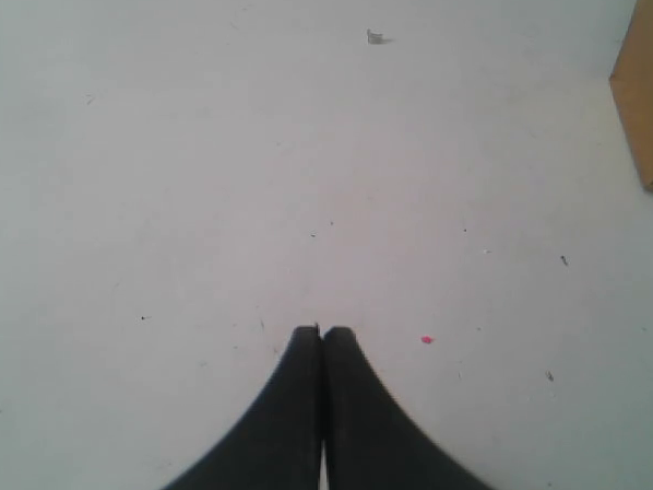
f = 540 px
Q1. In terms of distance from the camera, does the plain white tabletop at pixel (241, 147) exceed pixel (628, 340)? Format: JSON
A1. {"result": true}

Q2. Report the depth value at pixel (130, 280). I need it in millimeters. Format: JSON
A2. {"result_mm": 273}

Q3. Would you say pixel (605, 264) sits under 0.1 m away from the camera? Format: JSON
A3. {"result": false}

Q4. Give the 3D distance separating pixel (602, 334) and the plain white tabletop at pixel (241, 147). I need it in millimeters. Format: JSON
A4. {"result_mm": 226}

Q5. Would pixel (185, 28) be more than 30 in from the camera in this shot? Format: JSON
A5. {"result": false}

